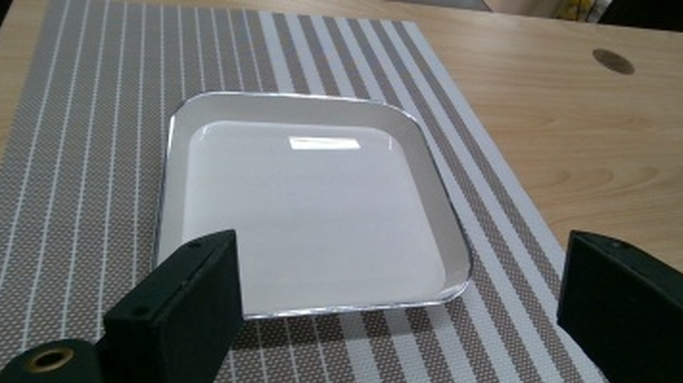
Query: the white tray @ (x=307, y=225) how wide
[centimeters] Don't use digits.
Result: Fifteen centimetres.
Query: what depth is the striped mat @ (x=81, y=144) at
[centimeters] Don't use digits.
Result: Twenty-three centimetres.
